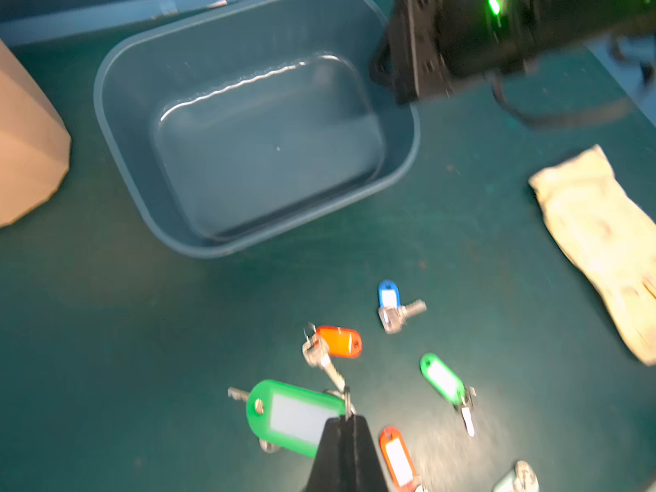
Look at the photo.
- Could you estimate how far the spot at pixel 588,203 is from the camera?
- 0.329 metres.
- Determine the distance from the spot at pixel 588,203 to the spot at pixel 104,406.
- 0.556 metres.
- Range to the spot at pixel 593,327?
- 0.291 metres.
